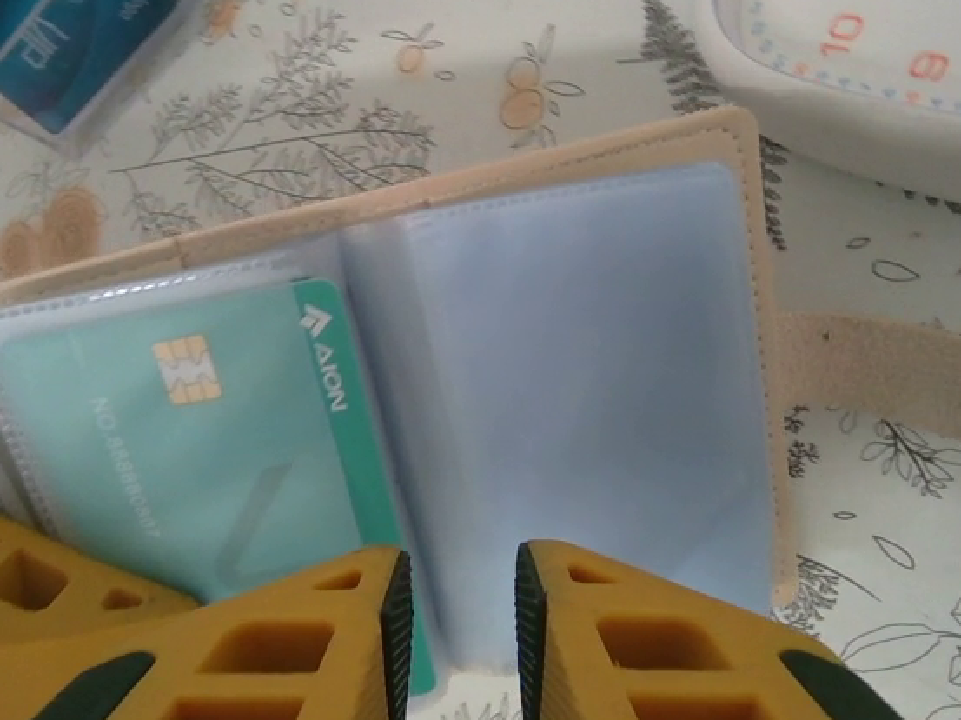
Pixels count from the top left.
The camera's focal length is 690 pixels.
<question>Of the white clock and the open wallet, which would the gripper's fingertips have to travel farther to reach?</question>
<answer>the white clock</answer>
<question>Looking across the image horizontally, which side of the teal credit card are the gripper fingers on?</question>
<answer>right</answer>
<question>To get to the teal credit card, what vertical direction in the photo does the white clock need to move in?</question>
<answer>down</answer>
